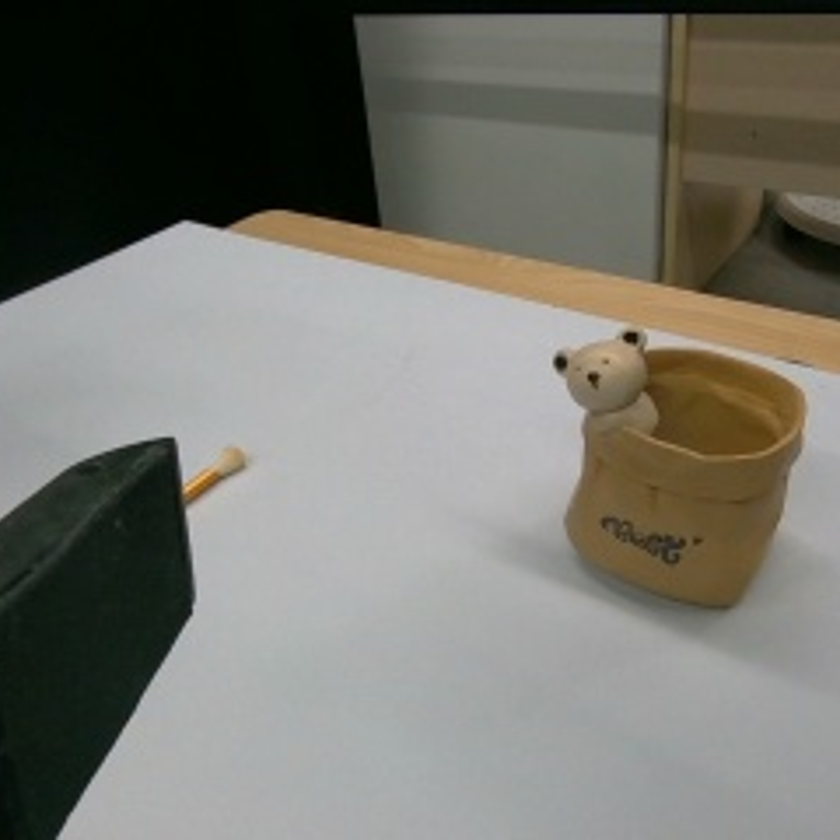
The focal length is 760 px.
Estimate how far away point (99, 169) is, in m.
1.442
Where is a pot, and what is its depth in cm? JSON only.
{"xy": [680, 488], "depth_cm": 26.0}
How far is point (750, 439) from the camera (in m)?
0.295
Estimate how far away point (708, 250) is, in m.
1.783
